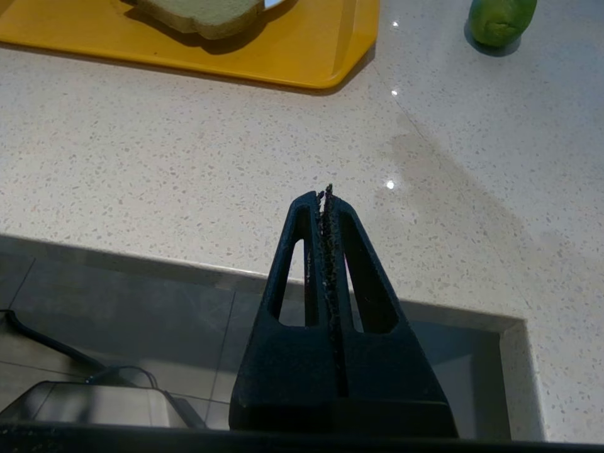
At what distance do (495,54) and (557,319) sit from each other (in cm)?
30.6

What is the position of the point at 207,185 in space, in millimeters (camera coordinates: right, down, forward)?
(-76, -33, 319)

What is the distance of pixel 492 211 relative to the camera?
0.34m

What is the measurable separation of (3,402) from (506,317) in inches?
47.66

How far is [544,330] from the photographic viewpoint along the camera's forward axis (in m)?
0.29

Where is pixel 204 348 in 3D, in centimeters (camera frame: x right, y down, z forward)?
(-26.8, 33.0, 108.0)

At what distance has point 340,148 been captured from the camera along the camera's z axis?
0.36 metres

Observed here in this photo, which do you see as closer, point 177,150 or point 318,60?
point 177,150

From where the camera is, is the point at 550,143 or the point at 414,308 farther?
the point at 550,143

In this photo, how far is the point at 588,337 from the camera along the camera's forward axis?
295 millimetres

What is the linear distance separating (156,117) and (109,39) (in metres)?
0.12

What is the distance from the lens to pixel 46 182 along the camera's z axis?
30.6cm

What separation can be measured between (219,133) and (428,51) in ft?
0.84

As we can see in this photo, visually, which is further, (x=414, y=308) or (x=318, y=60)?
(x=318, y=60)

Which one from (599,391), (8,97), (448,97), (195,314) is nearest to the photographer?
(599,391)

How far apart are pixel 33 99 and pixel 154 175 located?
0.473 ft

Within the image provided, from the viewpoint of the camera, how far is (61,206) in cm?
29.7

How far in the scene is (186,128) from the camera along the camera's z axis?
34.8cm

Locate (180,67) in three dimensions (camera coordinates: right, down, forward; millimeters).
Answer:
(-117, -154, 381)

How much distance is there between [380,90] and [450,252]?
7.20 inches

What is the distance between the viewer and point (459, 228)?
0.33 meters

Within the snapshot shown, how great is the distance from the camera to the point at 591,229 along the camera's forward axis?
1.130ft

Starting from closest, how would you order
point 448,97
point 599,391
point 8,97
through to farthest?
point 599,391
point 8,97
point 448,97
